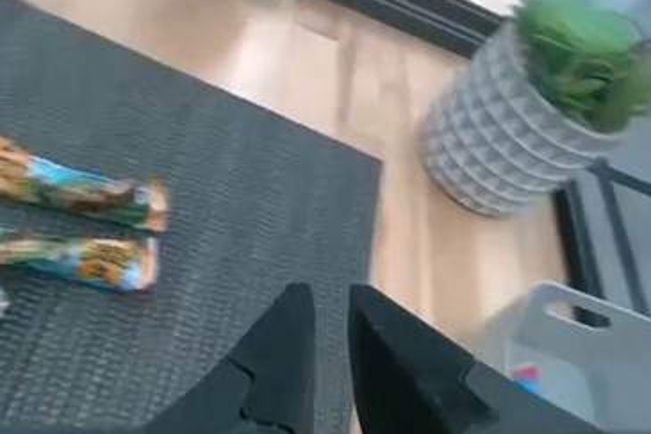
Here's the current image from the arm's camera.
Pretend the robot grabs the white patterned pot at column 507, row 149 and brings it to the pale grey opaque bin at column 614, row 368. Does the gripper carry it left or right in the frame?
Right.
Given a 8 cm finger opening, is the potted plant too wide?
Yes.
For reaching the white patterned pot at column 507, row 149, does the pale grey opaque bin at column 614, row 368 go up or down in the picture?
Up.
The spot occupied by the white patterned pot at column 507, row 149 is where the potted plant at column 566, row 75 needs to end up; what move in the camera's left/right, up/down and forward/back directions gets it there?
Left 2.9 cm; down 4.9 cm; forward 3.5 cm.
